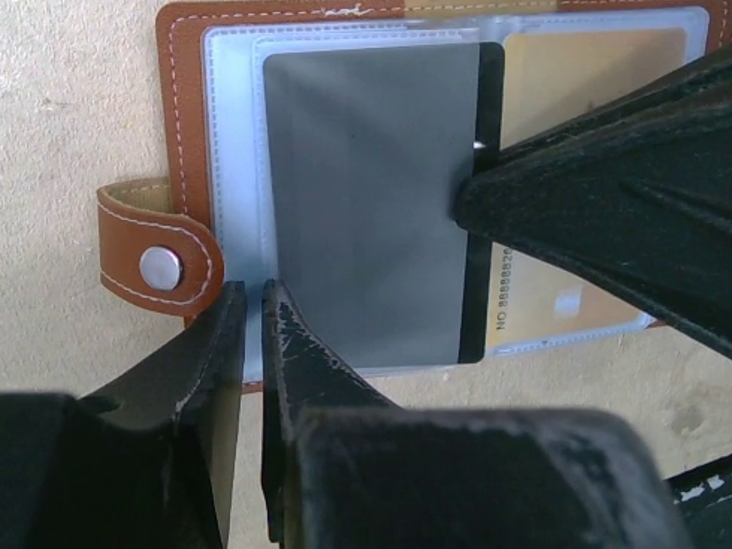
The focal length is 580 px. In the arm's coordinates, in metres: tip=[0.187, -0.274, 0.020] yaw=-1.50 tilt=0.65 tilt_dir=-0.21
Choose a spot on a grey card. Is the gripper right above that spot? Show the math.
Grey card: at (368, 207)
Where the gripper would land: (248, 281)
Error right in the picture ≈ 0.029 m
Error up in the picture ≈ 0.022 m
Picture right, in the arm's axes = (cos(yaw), sin(yaw)) = (cos(-1.50), sin(-1.50)) = (0.071, -0.997)
Picture up, in the arm's axes = (-sin(yaw), cos(yaw)) = (0.997, 0.071)
Move = error right × picture right + error up × picture up = 0.029 × (0.071, -0.997) + 0.022 × (0.997, 0.071) = (0.024, -0.027) m
New position = tip + move = (0.187, -0.274) + (0.024, -0.027) = (0.211, -0.301) m
Distance to move = √(0.024² + (-0.027)²) = 0.036 m
Lined up (within 0.02 m)? 0.036 ≥ 0.02, so no
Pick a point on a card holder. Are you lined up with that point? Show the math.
Card holder: at (185, 86)
Where the gripper would land: (248, 281)
Error right in the picture ≈ -0.015 m
Error up in the picture ≈ 0.052 m
Picture right, in the arm's axes = (cos(yaw), sin(yaw)) = (cos(-1.50), sin(-1.50)) = (0.071, -0.997)
Picture up, in the arm's axes = (-sin(yaw), cos(yaw)) = (0.997, 0.071)
Move = error right × picture right + error up × picture up = -0.015 × (0.071, -0.997) + 0.052 × (0.997, 0.071) = (0.051, 0.019) m
New position = tip + move = (0.187, -0.274) + (0.051, 0.019) = (0.238, -0.255) m
Distance to move = √(0.051² + 0.019²) = 0.054 m
Lined up (within 0.02 m)? 0.054 ≥ 0.02, so no
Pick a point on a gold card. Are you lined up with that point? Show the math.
Gold card: at (562, 86)
Where the gripper would land: (248, 281)
Error right in the picture ≈ 0.080 m
Error up in the picture ≈ 0.052 m
Picture right, in the arm's axes = (cos(yaw), sin(yaw)) = (cos(-1.50), sin(-1.50)) = (0.071, -0.997)
Picture up, in the arm's axes = (-sin(yaw), cos(yaw)) = (0.997, 0.071)
Move = error right × picture right + error up × picture up = 0.080 × (0.071, -0.997) + 0.052 × (0.997, 0.071) = (0.058, -0.076) m
New position = tip + move = (0.187, -0.274) + (0.058, -0.076) = (0.245, -0.350) m
Distance to move = √(0.058² + (-0.076)²) = 0.096 m
Lined up (within 0.02 m)? 0.096 ≥ 0.02, so no
